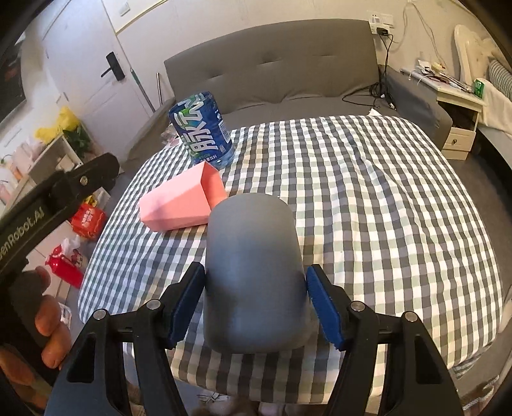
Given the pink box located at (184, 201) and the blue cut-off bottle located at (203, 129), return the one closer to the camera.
The pink box.

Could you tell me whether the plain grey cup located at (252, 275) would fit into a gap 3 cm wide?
No.

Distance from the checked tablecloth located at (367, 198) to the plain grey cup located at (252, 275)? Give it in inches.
6.4 in.

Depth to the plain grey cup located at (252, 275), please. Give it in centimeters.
9.8 cm.

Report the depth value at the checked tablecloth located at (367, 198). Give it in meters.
0.191 m.

